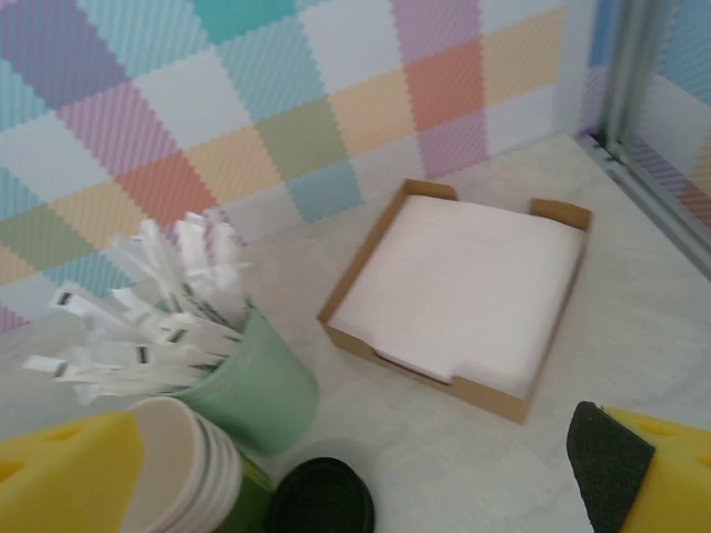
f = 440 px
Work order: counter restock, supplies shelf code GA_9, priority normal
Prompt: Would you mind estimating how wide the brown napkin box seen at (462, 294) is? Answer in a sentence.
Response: To fit around the brown napkin box seen at (462, 294), the fingers should spread 21.1 centimeters.

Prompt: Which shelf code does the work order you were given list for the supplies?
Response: The supplies shelf code is GA_9.

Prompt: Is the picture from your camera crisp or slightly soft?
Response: Slightly soft

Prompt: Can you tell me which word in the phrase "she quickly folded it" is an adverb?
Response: Quickly

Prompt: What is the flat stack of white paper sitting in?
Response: A shallow cardboard tray

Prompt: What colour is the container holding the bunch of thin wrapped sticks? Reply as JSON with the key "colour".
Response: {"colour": "light green"}

